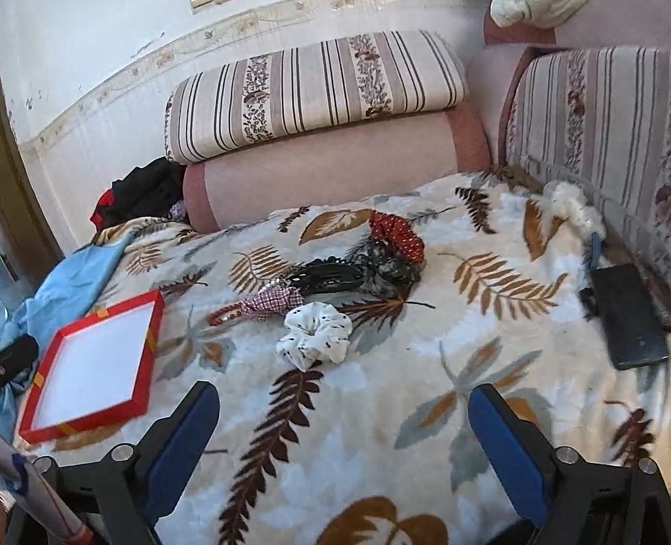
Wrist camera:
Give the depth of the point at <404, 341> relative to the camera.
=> Looks like 350 millimetres.
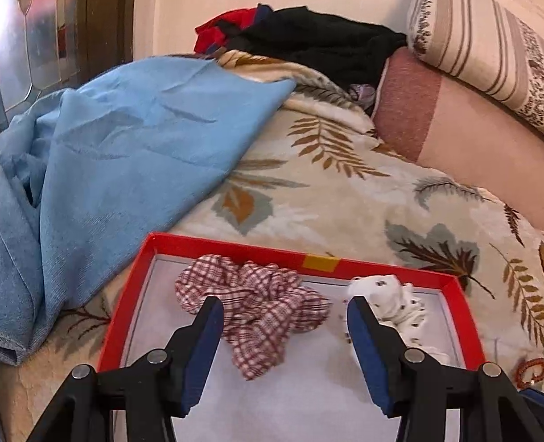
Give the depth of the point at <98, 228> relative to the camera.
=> Looks like 192 millimetres.
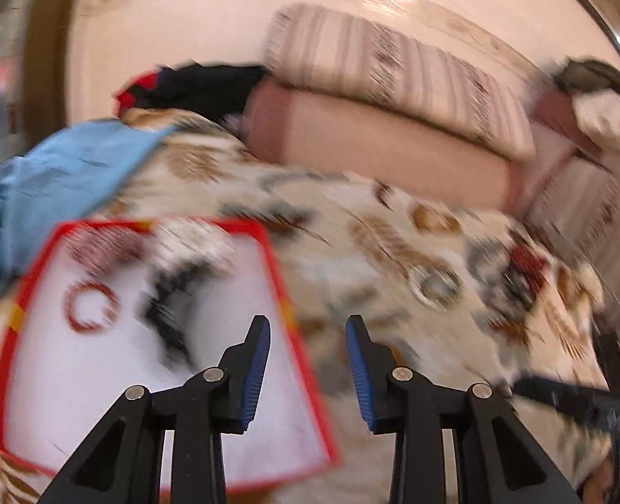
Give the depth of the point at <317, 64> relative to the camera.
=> Looks like 458 millimetres.
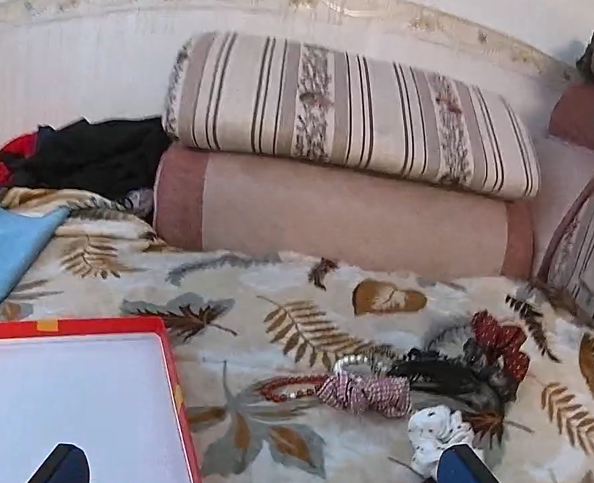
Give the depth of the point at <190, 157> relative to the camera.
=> Looks like 770 millimetres.
